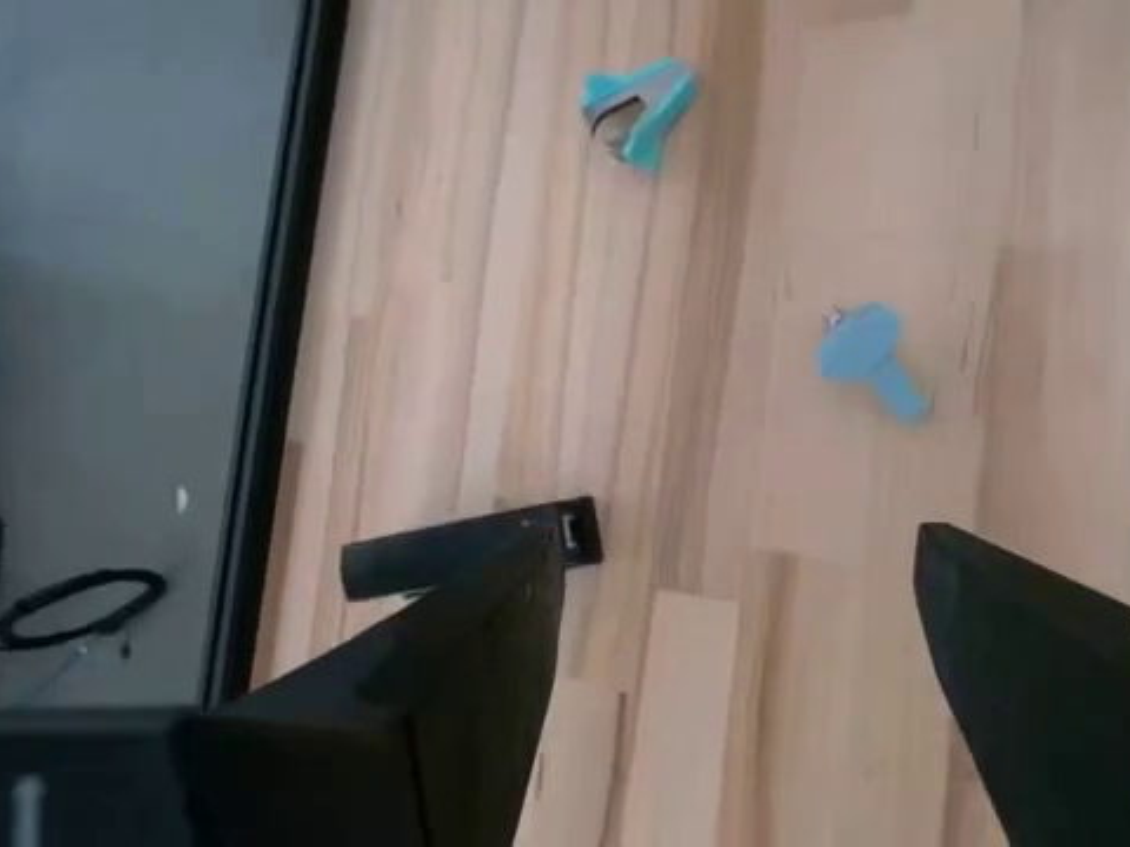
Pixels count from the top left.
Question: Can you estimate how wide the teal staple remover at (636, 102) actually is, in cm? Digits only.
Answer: 4.7

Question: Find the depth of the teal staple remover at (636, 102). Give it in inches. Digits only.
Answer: 14.7

